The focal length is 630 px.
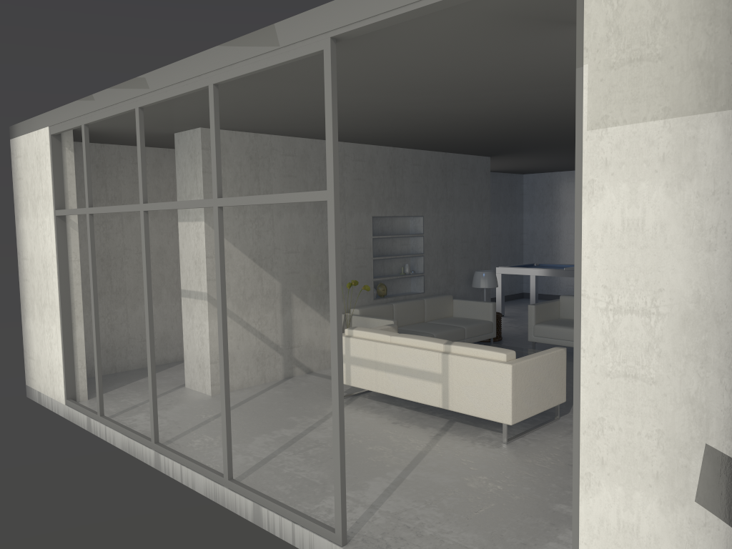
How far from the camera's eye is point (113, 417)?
537 cm

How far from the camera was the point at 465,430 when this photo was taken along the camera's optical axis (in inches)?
192

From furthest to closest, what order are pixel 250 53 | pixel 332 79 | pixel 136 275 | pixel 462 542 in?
1. pixel 136 275
2. pixel 250 53
3. pixel 462 542
4. pixel 332 79

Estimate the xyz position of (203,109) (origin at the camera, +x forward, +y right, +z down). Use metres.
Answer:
(4.90, -1.26, -1.27)

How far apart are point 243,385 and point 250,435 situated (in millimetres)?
1445

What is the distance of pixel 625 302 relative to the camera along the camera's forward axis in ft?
6.72

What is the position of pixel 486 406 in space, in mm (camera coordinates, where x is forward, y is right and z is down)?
(4632, 880, 964)

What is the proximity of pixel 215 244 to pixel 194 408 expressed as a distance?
2342mm

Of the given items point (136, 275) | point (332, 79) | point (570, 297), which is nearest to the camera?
point (332, 79)

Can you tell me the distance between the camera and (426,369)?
198 inches

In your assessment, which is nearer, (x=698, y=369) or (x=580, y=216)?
(x=698, y=369)

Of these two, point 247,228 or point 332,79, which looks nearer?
point 332,79

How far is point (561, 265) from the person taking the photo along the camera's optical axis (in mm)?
10765

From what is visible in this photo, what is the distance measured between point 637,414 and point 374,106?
3.43m

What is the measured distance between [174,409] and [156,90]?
280 centimetres

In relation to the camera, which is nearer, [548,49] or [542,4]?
[542,4]

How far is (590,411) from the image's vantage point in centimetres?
216

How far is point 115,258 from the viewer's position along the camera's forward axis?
695 centimetres

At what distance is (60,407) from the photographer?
19.3 ft

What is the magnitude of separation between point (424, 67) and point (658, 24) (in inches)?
74.8

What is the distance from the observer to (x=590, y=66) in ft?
6.80

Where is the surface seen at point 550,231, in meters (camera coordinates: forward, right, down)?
(12.39, 3.61, -0.83)

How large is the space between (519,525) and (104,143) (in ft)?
18.6
